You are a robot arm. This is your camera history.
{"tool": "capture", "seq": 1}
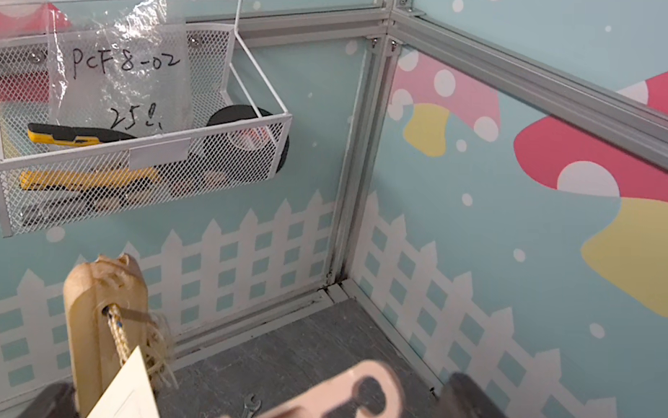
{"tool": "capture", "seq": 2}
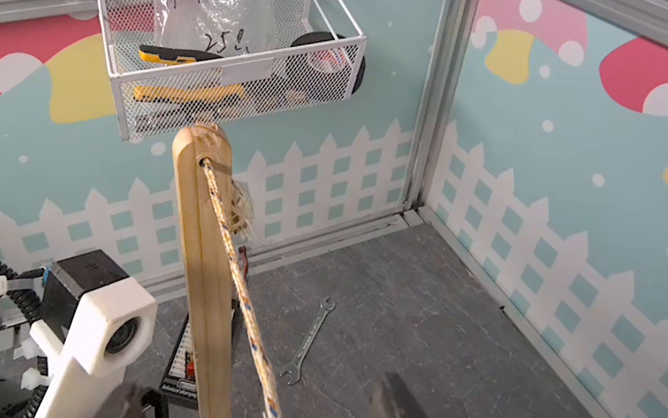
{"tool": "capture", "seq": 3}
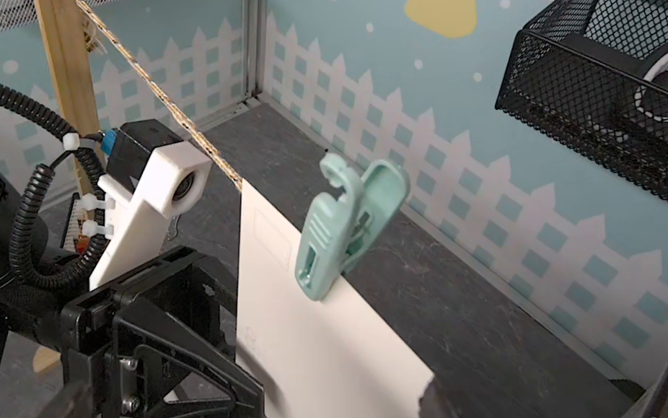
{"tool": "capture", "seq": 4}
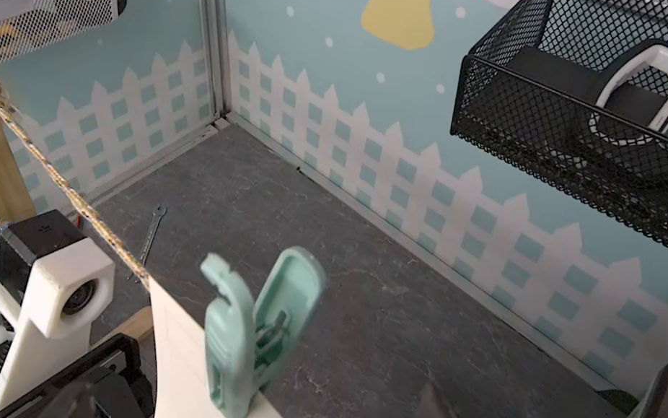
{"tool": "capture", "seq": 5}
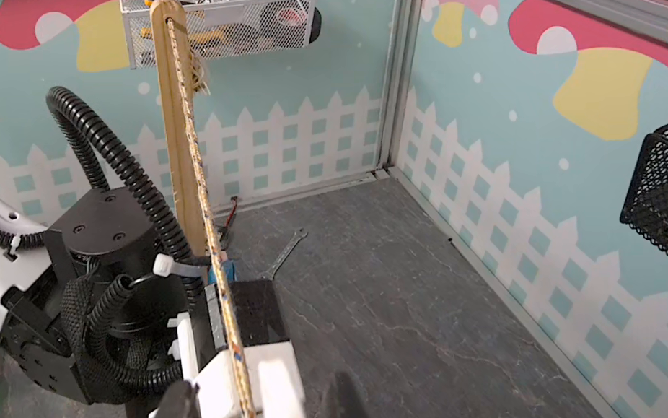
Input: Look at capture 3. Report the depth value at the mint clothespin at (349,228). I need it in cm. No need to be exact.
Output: Roughly 15 cm.
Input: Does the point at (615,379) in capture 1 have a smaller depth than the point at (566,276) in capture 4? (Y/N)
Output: Y.
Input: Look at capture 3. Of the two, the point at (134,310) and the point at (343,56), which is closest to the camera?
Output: The point at (134,310).
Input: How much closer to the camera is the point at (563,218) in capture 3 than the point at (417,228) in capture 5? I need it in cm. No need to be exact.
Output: 20 cm.
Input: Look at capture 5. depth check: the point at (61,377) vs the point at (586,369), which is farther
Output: The point at (586,369).
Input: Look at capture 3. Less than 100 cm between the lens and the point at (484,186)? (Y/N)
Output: Y.
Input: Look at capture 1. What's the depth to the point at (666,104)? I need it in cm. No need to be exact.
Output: Roughly 46 cm.
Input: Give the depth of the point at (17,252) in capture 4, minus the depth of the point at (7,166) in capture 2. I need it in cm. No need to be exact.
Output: -34 cm.
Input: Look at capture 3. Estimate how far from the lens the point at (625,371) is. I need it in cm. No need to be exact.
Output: Roughly 72 cm.
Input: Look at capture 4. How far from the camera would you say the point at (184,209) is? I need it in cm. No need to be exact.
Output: Roughly 76 cm.
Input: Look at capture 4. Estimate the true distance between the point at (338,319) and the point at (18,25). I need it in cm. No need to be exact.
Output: Roughly 51 cm.
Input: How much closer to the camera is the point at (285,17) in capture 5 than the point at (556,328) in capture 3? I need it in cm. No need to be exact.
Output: 13 cm.
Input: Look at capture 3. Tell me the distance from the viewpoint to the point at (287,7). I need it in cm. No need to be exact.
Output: Roughly 84 cm.
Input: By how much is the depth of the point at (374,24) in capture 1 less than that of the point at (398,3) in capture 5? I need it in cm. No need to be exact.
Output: 22 cm.
